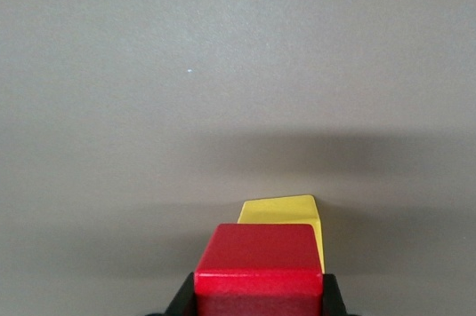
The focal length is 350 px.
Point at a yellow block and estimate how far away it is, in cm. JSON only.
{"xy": [299, 209], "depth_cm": 22.0}
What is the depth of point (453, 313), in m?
0.27
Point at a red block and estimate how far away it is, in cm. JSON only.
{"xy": [259, 287], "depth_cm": 12.8}
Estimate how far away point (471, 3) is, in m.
0.21
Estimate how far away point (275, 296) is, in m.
0.13
